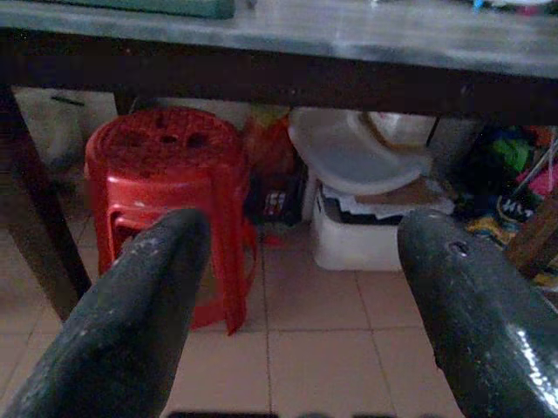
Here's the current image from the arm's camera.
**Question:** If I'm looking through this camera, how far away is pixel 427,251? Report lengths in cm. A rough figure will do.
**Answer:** 8 centimeters.

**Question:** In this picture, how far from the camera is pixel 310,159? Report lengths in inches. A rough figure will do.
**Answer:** 37 inches.

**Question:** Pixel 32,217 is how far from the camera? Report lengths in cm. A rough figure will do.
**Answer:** 57 centimeters.

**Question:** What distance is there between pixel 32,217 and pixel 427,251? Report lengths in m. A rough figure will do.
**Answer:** 0.66 meters.

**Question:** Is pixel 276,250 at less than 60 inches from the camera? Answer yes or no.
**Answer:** Yes.

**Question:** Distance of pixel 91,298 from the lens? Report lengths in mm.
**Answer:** 63 millimeters.

